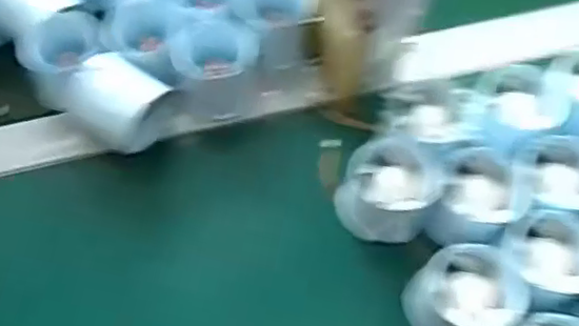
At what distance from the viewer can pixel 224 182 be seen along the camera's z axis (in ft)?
1.831

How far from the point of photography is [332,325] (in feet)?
1.952

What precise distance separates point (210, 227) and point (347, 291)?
0.138 m

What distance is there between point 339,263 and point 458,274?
19.6cm

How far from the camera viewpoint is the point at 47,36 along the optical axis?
0.472 meters

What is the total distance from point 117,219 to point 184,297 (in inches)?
3.60

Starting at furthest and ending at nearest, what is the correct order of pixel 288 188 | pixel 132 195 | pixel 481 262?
pixel 288 188, pixel 132 195, pixel 481 262

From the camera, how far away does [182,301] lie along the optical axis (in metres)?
0.547

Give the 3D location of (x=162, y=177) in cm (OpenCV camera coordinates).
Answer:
(-10.1, 1.1, 52.7)

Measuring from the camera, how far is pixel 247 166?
22.23 inches

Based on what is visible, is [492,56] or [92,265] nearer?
[92,265]

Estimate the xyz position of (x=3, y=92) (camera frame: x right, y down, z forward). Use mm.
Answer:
(-221, -55, 504)

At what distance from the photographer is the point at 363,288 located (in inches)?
23.67

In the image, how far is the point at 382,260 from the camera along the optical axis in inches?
23.67

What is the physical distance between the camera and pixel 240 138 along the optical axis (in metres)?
0.558

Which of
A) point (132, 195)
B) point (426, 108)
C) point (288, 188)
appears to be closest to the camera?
point (426, 108)

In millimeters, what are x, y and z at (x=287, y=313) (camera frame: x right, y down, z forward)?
(-2, 131, 588)

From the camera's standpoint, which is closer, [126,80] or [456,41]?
[126,80]

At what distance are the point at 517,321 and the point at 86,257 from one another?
11.68 inches

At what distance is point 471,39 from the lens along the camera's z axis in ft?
2.008

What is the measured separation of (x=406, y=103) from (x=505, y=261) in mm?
124

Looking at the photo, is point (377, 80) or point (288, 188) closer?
point (377, 80)

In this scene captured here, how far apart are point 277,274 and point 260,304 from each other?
0.095 ft
